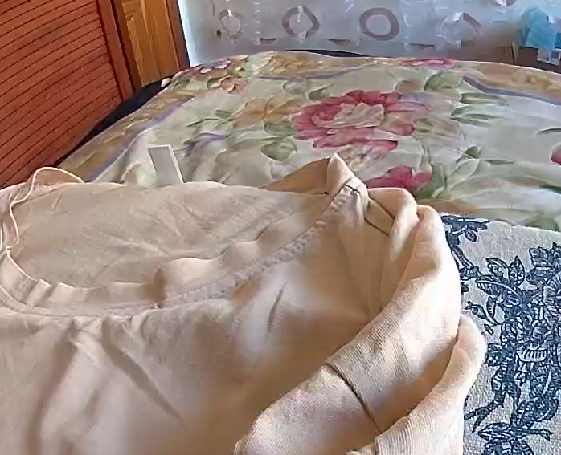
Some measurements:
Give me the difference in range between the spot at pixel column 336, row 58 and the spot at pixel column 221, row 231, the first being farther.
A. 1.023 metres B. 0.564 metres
A
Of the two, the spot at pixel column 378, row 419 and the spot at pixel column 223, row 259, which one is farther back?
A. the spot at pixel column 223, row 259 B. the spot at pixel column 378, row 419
A
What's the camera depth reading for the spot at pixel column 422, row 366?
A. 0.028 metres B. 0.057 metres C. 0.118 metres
C
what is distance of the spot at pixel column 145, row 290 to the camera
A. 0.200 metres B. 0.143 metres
A
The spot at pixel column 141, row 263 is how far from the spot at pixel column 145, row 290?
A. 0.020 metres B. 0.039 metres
A
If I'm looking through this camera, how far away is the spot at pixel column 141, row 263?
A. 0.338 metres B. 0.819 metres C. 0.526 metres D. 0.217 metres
D
